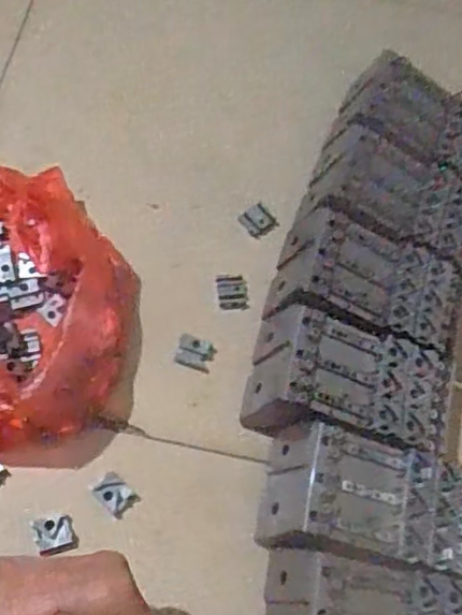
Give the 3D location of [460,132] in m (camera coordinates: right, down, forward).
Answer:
(0.193, -0.147, 0.612)

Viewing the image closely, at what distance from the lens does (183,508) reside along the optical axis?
1.632 feet

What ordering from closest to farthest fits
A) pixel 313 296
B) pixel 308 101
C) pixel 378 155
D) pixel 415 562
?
1. pixel 415 562
2. pixel 313 296
3. pixel 378 155
4. pixel 308 101

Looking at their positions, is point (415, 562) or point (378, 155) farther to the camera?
point (378, 155)

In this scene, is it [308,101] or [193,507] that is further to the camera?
[308,101]

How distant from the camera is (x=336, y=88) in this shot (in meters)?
0.765

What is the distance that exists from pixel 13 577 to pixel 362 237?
34.7cm

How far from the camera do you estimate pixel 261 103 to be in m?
0.734

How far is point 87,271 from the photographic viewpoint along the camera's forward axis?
0.500m

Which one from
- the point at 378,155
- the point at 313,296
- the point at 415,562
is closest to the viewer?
the point at 415,562

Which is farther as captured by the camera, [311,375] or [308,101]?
[308,101]

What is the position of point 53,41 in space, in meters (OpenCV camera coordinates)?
(-0.167, -0.250, 0.667)

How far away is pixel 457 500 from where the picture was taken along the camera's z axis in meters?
0.491

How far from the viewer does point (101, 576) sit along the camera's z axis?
14.90 inches

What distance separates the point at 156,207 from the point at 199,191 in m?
0.042

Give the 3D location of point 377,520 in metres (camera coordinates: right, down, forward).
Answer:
(0.098, 0.142, 0.462)

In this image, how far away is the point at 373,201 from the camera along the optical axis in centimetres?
56.1

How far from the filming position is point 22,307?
543mm

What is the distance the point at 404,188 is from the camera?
57.6 cm

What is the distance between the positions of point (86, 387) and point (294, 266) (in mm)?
183

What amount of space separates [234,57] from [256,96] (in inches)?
1.75

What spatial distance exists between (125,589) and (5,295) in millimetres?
266

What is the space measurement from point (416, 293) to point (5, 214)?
333 millimetres
